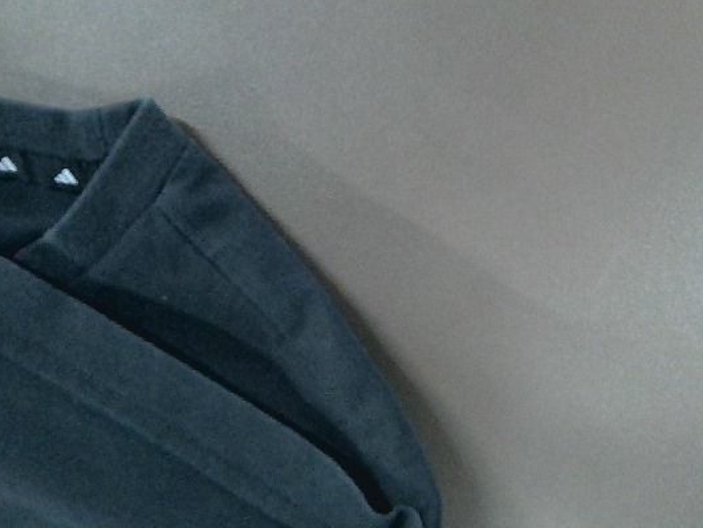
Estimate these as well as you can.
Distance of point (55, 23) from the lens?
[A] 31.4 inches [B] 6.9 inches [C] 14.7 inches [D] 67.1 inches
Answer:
[B] 6.9 inches
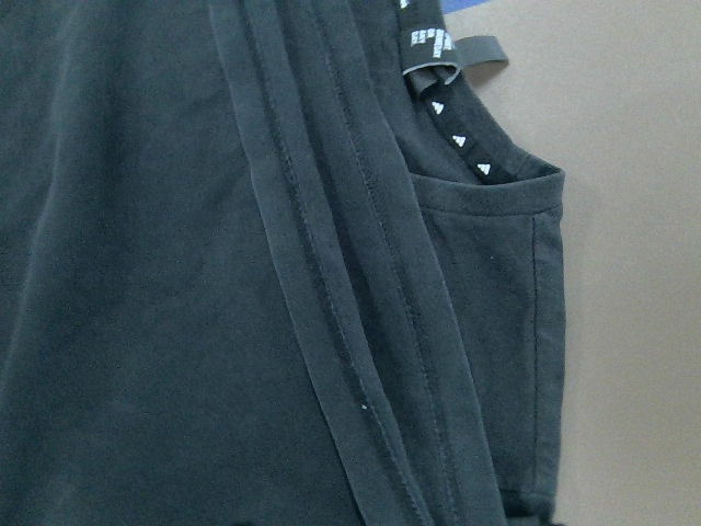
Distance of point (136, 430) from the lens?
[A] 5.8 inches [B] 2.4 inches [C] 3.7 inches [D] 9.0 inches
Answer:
[D] 9.0 inches
